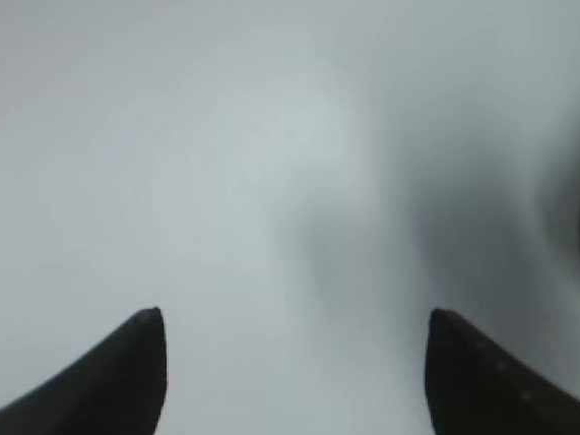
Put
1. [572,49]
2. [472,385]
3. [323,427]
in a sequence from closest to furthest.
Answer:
[472,385]
[572,49]
[323,427]

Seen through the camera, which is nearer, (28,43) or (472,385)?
(472,385)

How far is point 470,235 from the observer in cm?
26.3

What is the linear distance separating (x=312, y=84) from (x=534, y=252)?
14.4 centimetres

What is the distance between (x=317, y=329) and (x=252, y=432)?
0.241 feet

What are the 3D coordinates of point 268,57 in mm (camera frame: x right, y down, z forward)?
(-12, -88, 273)

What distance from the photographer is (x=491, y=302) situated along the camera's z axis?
0.265m

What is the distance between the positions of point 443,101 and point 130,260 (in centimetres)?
19.8

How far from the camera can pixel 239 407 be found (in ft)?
0.965

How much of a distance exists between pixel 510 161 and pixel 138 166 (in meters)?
0.203

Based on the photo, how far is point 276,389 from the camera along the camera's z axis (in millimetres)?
289

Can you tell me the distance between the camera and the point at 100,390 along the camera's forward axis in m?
0.084

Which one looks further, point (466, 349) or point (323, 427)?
point (323, 427)

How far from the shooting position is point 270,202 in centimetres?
28.0

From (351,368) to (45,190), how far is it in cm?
21.0

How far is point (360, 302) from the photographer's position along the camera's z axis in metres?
0.277

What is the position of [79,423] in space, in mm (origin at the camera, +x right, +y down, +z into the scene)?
(-32, 31, 76)

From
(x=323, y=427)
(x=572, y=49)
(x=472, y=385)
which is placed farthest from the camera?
(x=323, y=427)

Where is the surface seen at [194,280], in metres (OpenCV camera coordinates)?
(-0.056, 0.036, 0.292)

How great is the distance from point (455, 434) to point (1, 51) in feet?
1.044

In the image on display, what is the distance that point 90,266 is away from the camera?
30.2cm

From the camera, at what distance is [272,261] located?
283mm

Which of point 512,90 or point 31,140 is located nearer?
point 512,90
